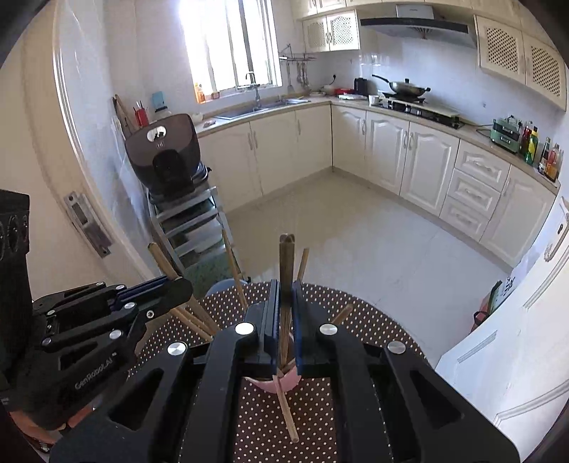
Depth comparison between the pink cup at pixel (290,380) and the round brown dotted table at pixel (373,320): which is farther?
the round brown dotted table
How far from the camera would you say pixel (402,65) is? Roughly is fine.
1.34 m
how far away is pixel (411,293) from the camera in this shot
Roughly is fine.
1.07 m
